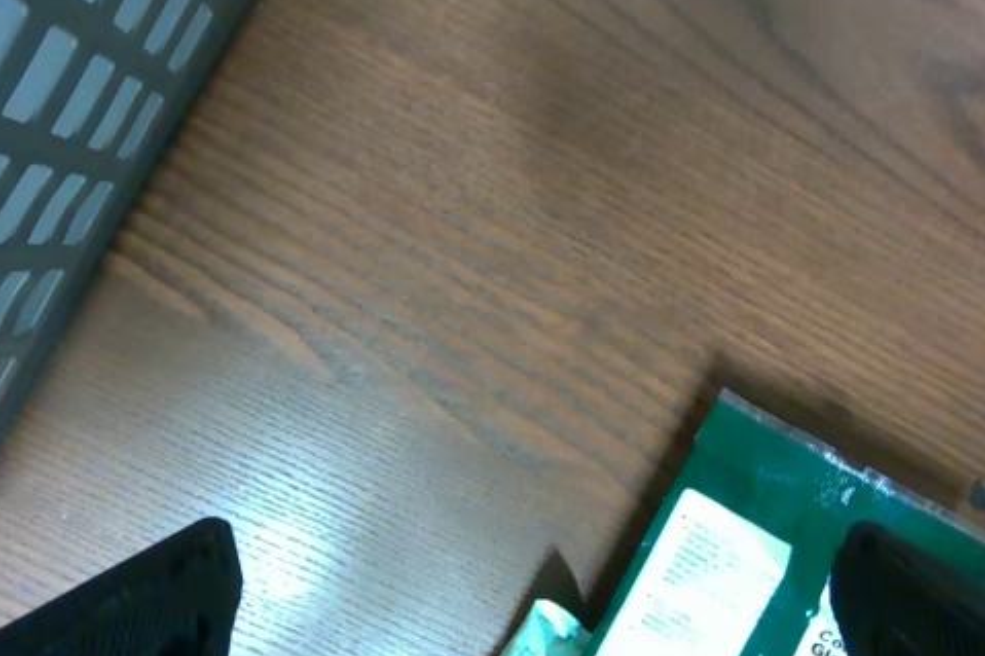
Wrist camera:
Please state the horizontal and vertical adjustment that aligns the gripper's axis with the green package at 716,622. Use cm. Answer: Go 7.7 cm to the right and 16.2 cm down.
